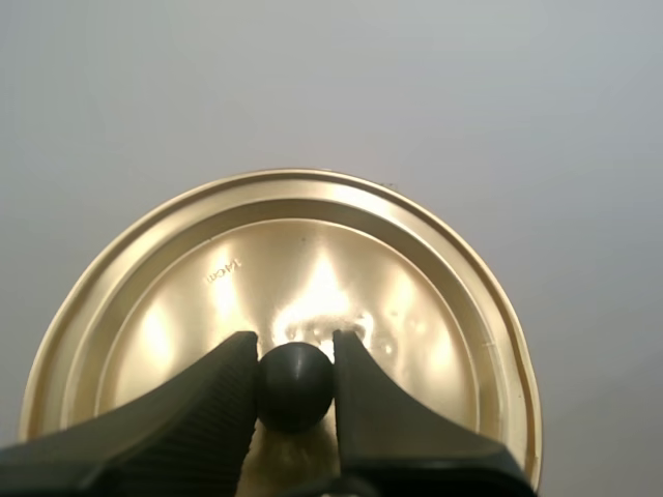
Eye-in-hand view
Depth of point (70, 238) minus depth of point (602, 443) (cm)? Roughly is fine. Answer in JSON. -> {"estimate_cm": -10}
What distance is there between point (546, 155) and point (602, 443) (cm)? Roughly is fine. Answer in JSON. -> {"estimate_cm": 33}
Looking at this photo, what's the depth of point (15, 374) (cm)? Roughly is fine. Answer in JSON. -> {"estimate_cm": 36}
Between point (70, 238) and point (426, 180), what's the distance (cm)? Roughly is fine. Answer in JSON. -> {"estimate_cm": 31}
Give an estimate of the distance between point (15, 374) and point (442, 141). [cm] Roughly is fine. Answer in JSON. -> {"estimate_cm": 43}
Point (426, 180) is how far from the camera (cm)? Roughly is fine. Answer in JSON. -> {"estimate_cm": 35}
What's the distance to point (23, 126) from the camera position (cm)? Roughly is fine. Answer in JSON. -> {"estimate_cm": 32}
